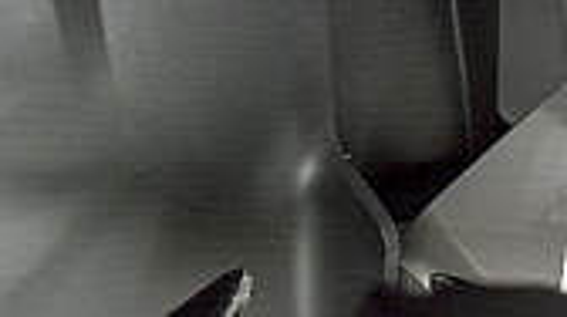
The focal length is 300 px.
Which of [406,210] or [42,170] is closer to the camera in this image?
[42,170]

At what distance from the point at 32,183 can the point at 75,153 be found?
0.020 meters

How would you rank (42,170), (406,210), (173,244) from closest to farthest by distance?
1. (42,170)
2. (173,244)
3. (406,210)

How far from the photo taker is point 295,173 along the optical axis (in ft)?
0.598

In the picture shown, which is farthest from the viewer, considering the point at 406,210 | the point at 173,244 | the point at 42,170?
the point at 406,210

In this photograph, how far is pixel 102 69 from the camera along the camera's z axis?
0.432 ft

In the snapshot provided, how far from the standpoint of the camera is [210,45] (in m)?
0.156

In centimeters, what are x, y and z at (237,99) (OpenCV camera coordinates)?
(-2.2, -3.6, 16.4)

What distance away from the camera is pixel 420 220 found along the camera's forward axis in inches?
6.55

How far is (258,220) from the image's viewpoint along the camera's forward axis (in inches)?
6.90

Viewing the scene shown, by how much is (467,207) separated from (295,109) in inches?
4.09

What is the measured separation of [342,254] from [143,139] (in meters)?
0.126

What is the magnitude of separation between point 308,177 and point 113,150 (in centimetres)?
10.5

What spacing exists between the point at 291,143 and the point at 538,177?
0.117 metres

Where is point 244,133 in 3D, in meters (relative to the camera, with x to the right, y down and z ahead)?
(-0.019, -0.018, 0.167)

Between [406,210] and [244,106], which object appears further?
[406,210]

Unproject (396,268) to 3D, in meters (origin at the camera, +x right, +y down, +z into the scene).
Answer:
(0.064, 0.056, 0.166)

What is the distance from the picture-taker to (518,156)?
133 mm

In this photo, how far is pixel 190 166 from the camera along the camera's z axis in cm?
15.4

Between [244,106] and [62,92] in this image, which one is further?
[244,106]

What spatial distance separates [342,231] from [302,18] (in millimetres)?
129

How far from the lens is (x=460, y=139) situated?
0.294 m

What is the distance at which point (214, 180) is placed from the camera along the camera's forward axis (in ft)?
0.529
